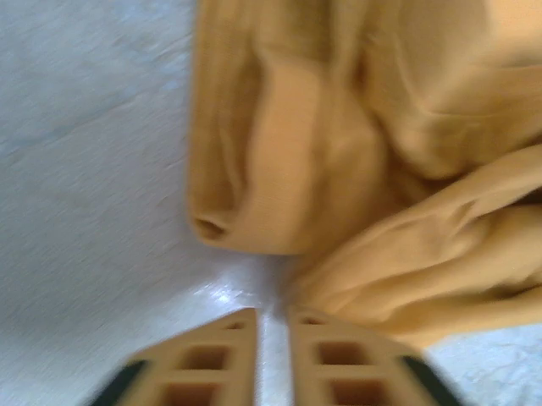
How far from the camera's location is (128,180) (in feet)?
0.307

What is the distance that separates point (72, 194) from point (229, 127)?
0.047m

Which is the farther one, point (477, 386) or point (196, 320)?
point (477, 386)

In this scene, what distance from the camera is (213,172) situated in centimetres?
10.1

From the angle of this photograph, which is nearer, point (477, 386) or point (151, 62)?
point (151, 62)

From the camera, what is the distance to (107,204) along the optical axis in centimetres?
9.3

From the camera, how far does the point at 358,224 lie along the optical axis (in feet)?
0.366

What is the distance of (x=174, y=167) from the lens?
98mm

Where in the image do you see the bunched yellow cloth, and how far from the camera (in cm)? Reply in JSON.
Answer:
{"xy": [356, 152], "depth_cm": 10.6}

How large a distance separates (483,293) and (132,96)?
0.465 feet

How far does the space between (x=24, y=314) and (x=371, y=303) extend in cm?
10.6

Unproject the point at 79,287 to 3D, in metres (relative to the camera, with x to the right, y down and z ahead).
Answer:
(-0.055, 0.025, 0.095)

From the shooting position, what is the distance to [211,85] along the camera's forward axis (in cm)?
9.5

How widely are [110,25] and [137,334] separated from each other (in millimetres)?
90

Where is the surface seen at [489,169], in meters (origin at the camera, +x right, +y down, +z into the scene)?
(0.067, -0.009, 0.098)

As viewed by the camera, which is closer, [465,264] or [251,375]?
[251,375]

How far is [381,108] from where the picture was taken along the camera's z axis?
0.339ft

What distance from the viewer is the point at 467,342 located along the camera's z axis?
0.577 ft
